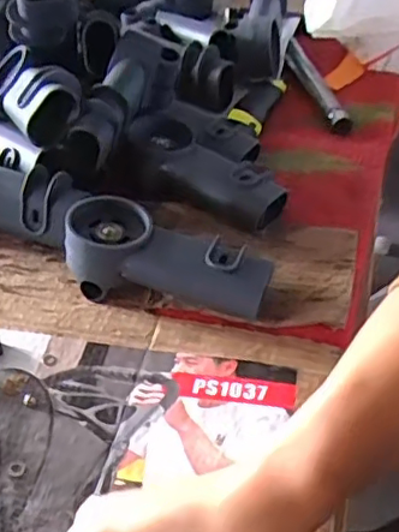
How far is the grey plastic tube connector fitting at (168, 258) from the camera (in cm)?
53.5
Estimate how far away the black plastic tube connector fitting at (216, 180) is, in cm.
64.0
